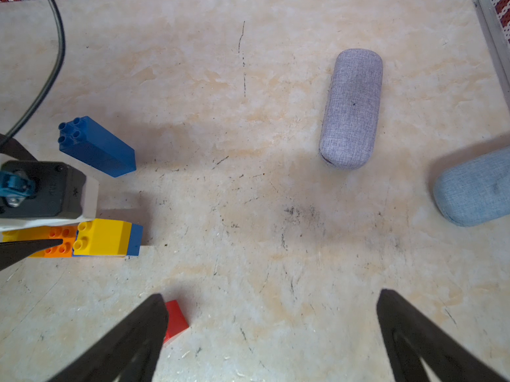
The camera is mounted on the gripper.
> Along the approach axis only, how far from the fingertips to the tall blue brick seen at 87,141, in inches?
Still 6.6 in.
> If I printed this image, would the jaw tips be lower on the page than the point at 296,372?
No.
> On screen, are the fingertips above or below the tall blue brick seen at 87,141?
In the image, the fingertips are below the tall blue brick seen at 87,141.
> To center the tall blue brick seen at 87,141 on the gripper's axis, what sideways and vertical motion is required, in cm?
Shift 19.9 cm to the left and 2.1 cm up.
